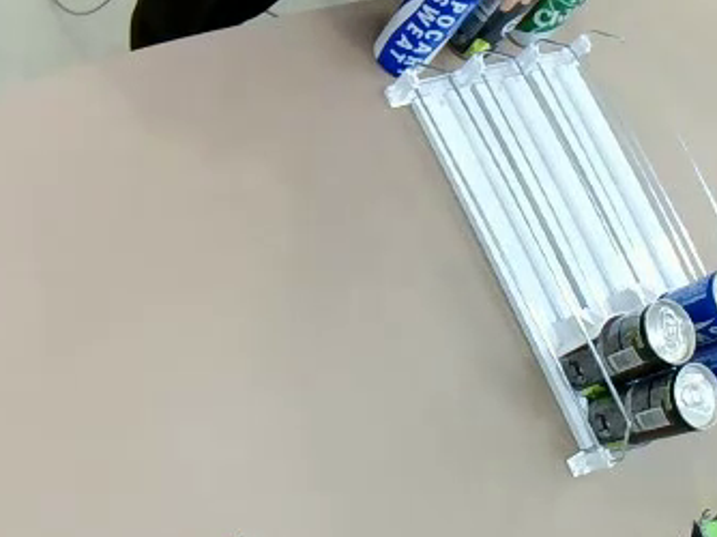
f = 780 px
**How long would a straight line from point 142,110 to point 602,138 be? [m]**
0.451

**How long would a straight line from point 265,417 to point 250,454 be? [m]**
0.029

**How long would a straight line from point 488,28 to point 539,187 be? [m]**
0.157

